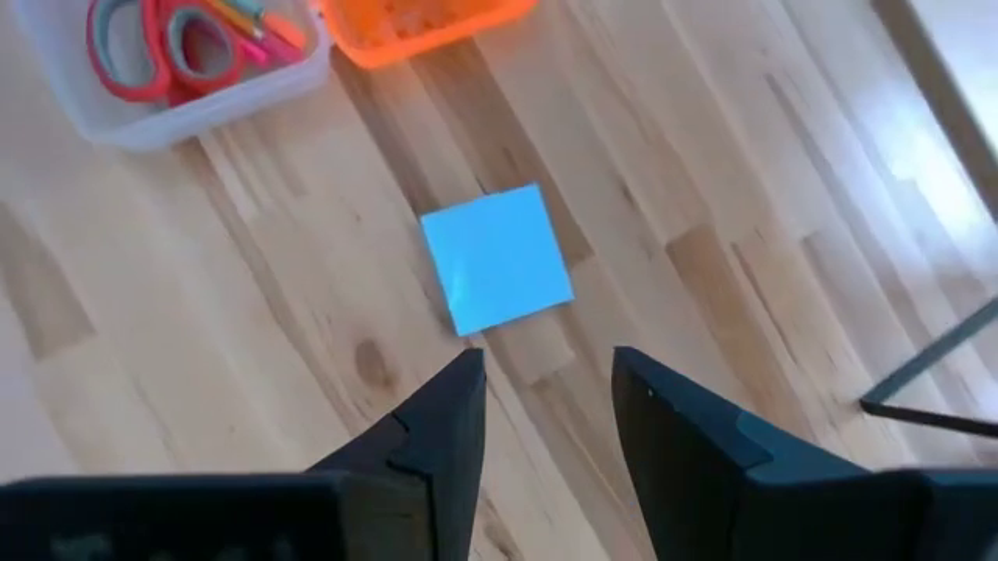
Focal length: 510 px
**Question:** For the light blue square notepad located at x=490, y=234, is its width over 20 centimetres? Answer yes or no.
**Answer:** no

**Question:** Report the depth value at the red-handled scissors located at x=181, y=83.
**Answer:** 27.0 centimetres

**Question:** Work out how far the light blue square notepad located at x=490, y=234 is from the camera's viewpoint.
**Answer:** 30.8 centimetres

